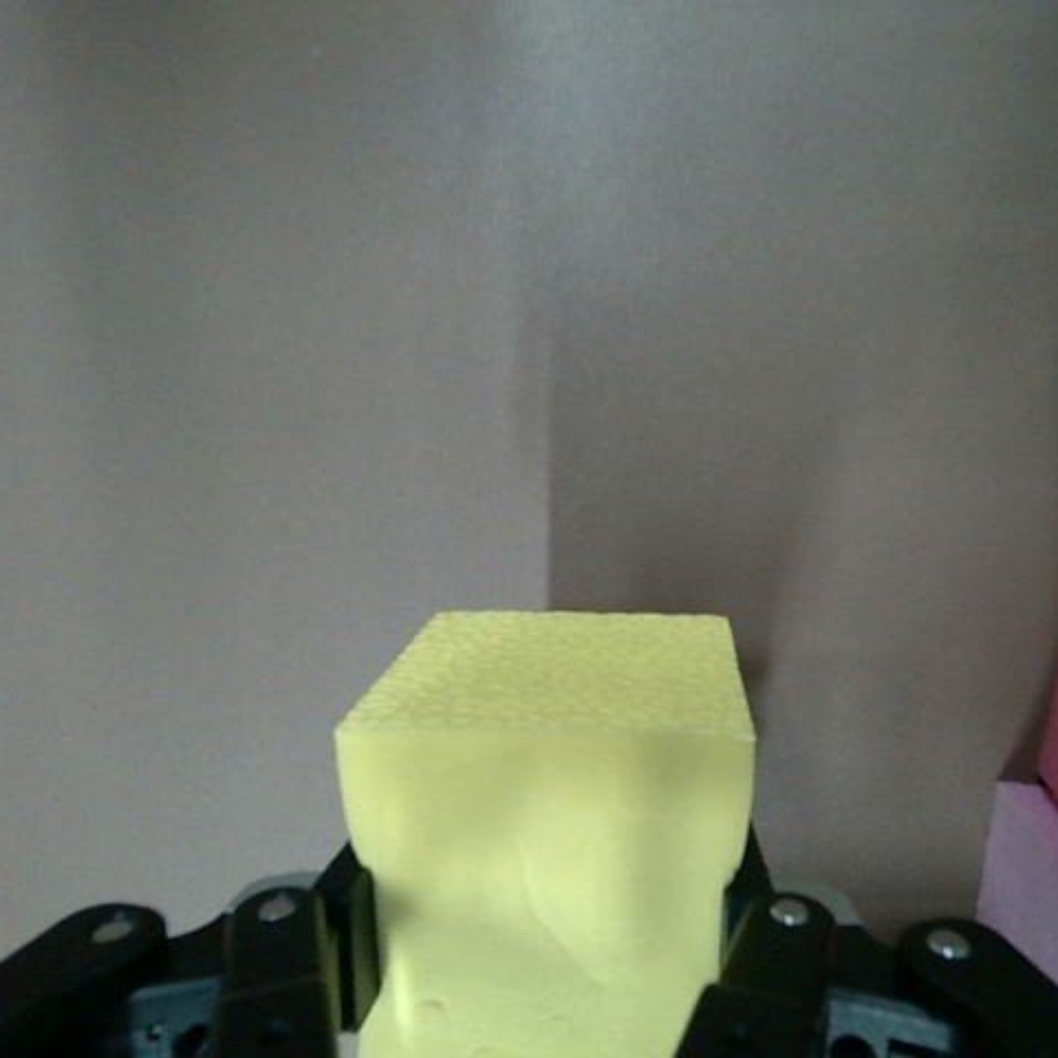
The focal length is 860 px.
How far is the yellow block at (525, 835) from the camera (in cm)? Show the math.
Real size ≈ 5.9 cm
Endpoints: (351, 835), (746, 835)
Size in pixels = 746 − 351 = 395 px
Depth = focal length × real size ÷ size in pixels = 860 × 5.9 ÷ 395 = 12.8 cm
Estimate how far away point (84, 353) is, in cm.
23.4
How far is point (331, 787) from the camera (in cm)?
25.1
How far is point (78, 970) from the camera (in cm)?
10.1
